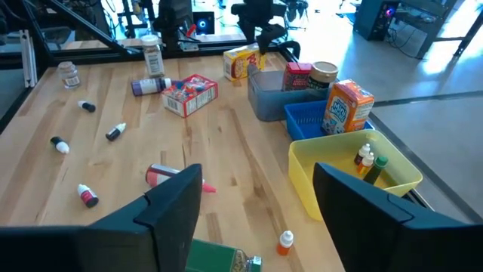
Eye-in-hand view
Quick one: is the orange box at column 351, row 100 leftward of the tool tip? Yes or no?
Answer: no
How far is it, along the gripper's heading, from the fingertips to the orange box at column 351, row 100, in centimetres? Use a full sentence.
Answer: Measured along the approach axis, the fingertips are short of the orange box at column 351, row 100 by 33.5cm.
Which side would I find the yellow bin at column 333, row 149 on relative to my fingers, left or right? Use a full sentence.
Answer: Relative to the gripper, the yellow bin at column 333, row 149 is on the right.
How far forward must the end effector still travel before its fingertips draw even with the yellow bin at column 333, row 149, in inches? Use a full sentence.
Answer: The along-axis distance from the fingertips to the yellow bin at column 333, row 149 works out to 12.7in.
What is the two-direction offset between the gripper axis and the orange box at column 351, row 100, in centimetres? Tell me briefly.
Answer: The gripper should go 18.9cm right and 4.2cm down.
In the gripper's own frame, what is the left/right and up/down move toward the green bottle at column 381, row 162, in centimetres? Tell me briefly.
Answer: Move the gripper 22.6cm right and 13.0cm down.
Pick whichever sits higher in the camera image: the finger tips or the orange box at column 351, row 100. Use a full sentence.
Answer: The orange box at column 351, row 100 is higher in the camera image.
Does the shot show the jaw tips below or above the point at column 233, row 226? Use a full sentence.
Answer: The jaw tips appear above the point at column 233, row 226 in the shot.
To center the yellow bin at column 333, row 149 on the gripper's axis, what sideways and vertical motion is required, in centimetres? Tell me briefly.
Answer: The gripper should go 16.4cm right and 13.2cm down.
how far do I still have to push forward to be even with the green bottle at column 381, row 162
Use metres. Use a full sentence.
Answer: Along the tool axis, the green bottle at column 381, row 162 sits beyond the tool tip by 0.268m.
